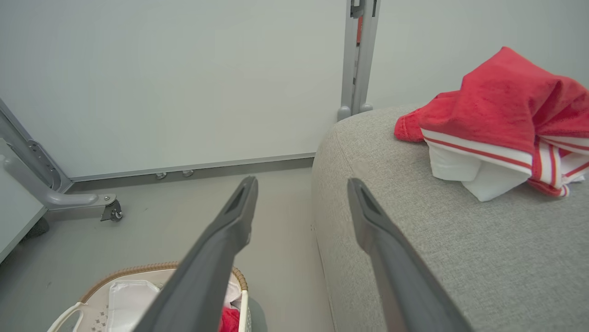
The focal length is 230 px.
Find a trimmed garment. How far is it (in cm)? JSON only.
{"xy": [501, 101], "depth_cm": 17.8}
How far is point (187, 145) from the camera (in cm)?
71.4
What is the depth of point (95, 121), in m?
0.635
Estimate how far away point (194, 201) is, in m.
0.732
